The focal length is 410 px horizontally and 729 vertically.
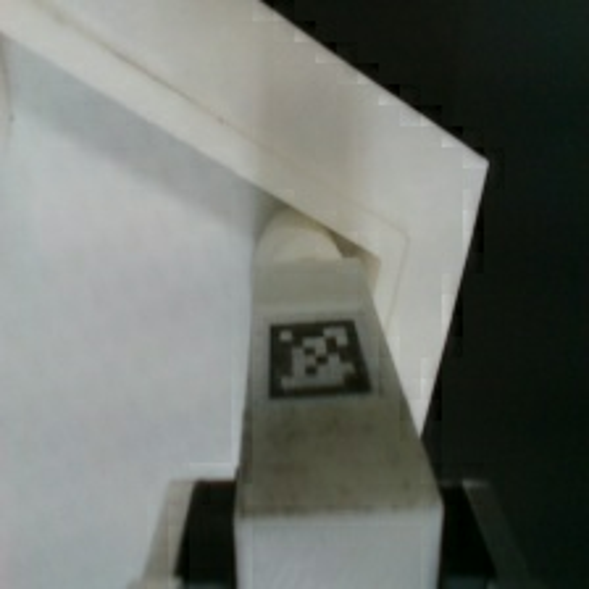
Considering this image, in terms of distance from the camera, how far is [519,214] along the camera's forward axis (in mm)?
167

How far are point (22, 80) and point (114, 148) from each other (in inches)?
1.17

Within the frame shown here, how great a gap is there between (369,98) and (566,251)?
105 mm

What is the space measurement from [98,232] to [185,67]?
53 millimetres

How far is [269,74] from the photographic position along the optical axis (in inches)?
4.65

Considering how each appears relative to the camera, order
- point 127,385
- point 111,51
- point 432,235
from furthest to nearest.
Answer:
point 127,385
point 432,235
point 111,51

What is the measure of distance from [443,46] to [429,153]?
0.118ft

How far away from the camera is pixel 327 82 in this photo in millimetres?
121

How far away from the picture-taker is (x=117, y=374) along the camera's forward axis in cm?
15.3

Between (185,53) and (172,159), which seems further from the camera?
(172,159)

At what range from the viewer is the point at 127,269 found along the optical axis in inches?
5.81

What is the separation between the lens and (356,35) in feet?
0.478

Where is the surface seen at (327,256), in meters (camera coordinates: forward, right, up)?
(0.129, 0.009, 0.006)

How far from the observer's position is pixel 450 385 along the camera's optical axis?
6.92 inches

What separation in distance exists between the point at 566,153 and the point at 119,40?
164 millimetres

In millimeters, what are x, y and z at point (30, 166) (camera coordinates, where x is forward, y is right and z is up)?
(138, -89, 23)

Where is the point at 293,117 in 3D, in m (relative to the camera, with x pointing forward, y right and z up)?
(0.121, -0.002, 0.028)

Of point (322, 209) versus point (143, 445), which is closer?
point (322, 209)

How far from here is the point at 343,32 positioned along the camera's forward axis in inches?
5.71

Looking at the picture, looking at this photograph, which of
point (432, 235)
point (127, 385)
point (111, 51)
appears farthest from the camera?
point (127, 385)

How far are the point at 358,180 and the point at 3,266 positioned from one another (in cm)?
12.1

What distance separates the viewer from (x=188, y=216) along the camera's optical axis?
0.147 meters

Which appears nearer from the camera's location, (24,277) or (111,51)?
(111,51)
